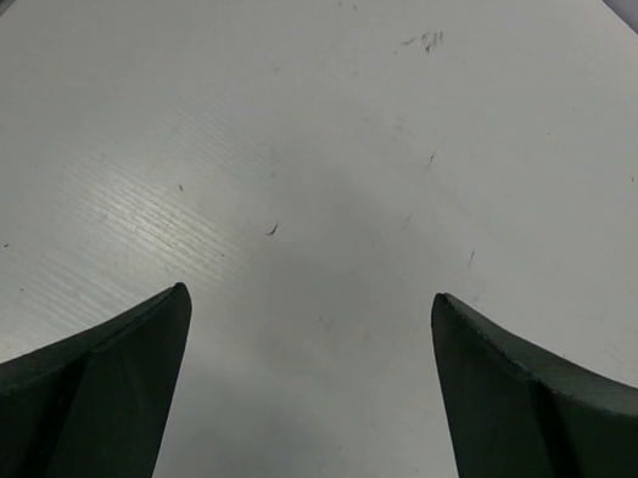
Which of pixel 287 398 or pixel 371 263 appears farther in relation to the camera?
pixel 371 263

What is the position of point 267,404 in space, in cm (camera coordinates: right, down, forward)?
(-3.5, 11.3, 32.5)

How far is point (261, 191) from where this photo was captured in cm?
34.0

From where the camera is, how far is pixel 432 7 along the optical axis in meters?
0.402

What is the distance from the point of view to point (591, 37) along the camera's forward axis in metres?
0.455

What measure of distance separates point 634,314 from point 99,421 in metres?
0.480

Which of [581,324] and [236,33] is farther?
[581,324]

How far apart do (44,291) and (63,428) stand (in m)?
0.247

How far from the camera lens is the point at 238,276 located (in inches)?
12.95

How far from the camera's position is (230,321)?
0.324 metres

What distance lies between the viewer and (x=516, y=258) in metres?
0.399

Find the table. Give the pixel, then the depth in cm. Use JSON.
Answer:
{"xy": [308, 133], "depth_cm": 35.6}

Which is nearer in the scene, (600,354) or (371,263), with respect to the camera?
(371,263)

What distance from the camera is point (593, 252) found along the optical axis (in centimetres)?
42.5

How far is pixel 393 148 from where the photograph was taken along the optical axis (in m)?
0.375

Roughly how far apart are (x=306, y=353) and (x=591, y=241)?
11.14 inches

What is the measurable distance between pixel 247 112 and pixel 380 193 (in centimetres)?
11.6

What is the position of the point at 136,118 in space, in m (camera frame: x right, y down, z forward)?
(-0.122, -0.081, 0.321)
